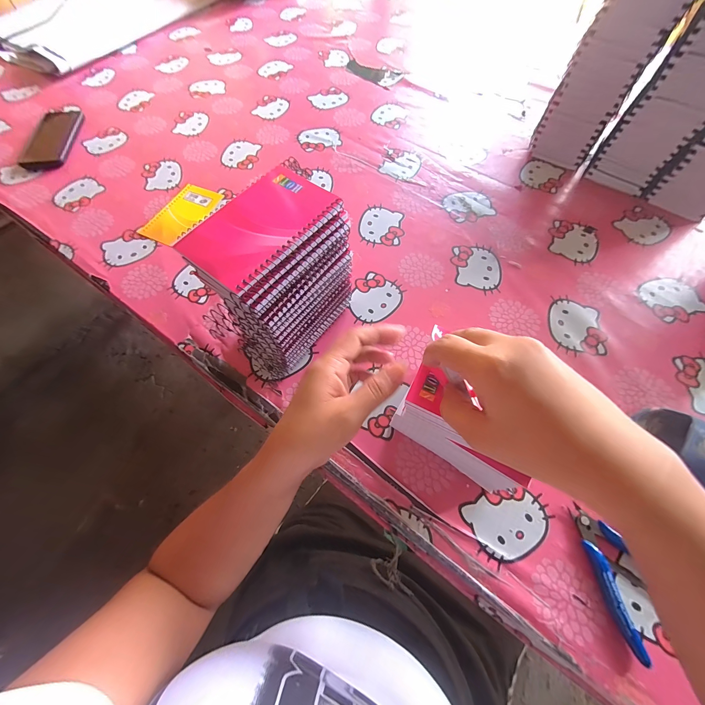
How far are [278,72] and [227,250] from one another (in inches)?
28.71

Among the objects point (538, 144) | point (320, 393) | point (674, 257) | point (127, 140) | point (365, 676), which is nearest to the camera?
point (320, 393)

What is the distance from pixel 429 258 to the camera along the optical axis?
465 mm

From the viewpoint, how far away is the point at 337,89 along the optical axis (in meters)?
0.669

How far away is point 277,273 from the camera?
0.834ft

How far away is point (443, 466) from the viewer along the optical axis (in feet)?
1.113

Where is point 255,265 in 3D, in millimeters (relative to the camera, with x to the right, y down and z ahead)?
(-77, -69, 241)

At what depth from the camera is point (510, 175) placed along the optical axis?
0.540 meters

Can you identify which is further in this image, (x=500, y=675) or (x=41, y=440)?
(x=41, y=440)

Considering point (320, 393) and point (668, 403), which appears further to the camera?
point (668, 403)

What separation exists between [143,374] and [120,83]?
103.8 cm

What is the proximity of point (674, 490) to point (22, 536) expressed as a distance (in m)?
1.714

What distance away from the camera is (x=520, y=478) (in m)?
0.280

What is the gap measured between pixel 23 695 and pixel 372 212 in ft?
1.893

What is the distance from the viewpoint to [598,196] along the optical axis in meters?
0.521

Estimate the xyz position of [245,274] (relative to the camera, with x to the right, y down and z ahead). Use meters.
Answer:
(-0.084, -0.062, 0.238)

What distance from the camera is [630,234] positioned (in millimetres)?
483

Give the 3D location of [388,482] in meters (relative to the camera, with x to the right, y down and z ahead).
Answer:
(0.039, 0.142, 0.330)

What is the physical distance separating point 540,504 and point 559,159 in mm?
586

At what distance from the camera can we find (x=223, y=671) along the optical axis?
0.184 meters

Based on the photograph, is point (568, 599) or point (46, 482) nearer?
point (568, 599)

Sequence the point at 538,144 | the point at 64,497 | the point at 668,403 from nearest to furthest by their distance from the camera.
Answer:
the point at 668,403
the point at 538,144
the point at 64,497

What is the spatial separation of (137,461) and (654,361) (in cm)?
158.0
